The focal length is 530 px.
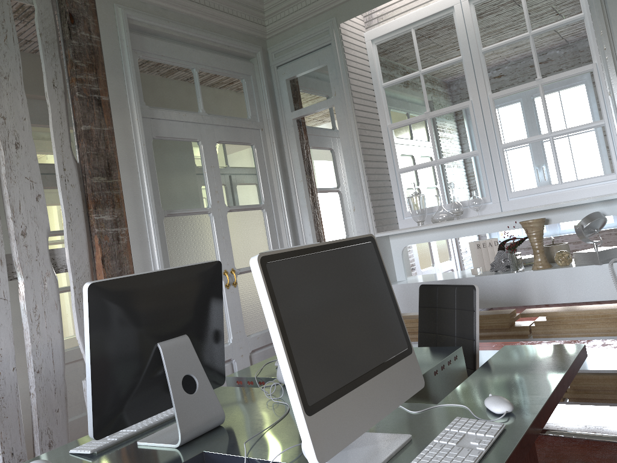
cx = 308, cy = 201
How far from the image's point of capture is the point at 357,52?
3.79 metres

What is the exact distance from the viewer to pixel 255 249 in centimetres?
363

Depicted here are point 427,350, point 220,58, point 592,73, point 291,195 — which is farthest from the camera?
point 291,195

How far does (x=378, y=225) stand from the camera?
11.8 ft

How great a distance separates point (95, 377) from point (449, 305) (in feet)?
5.34

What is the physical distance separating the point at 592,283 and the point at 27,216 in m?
2.82

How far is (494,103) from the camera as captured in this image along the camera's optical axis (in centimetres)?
339

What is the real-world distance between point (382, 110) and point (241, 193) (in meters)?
1.18

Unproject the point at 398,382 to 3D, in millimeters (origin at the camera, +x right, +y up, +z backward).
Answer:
(218, -438, -1292)

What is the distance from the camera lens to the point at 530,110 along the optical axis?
328 centimetres

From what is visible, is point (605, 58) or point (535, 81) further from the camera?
point (535, 81)

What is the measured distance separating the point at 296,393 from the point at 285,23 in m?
3.28

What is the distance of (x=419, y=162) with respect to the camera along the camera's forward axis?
12.2 feet

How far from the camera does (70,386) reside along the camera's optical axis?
3.98 metres

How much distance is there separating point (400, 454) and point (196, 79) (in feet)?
9.24

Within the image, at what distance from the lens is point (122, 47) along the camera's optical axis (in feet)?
9.72

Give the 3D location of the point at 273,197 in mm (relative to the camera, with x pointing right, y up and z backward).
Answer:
(-249, 30, -3840)

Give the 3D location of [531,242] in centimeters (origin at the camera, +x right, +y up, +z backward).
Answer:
(127, -23, -304)

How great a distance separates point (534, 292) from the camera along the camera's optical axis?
2975 millimetres

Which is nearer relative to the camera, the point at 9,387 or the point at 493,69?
the point at 9,387

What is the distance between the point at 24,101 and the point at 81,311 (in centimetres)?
103

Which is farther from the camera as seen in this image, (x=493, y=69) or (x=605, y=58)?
(x=493, y=69)

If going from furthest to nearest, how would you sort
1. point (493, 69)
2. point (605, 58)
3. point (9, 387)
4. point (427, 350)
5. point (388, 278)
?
point (493, 69)
point (605, 58)
point (9, 387)
point (427, 350)
point (388, 278)
